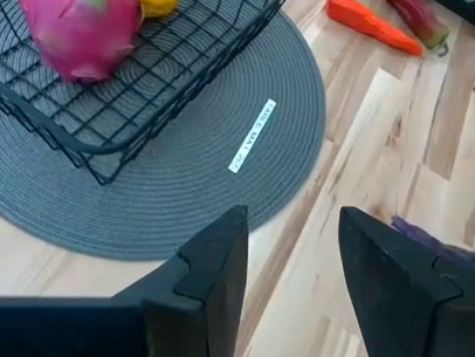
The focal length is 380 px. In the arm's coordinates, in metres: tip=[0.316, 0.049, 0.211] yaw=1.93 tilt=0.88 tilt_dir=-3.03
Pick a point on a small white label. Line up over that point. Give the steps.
Small white label: at (264, 115)
Going straight down, the gripper lands at: (199, 312)
Gap right in the image ≈ 0.051 m
Gap up in the image ≈ 0.191 m
Image right, in the arm's axes = (cos(yaw), sin(yaw)) = (cos(1.93), sin(1.93)) = (-0.352, 0.936)
Image up, in the arm's axes = (-sin(yaw), cos(yaw)) = (-0.936, -0.352)
Move = gap right × image right + gap up × image up = 0.051 × (-0.352, 0.936) + 0.191 × (-0.936, -0.352) = (-0.197, -0.019) m
Target = tip + move = (0.316, 0.049) + (-0.197, -0.019) = (0.119, 0.030) m
Distance to move = √((-0.197)² + (-0.019)²) = 0.198 m
Lined up to begin with (within 0.02 m)? 0.198 ≥ 0.02, so no
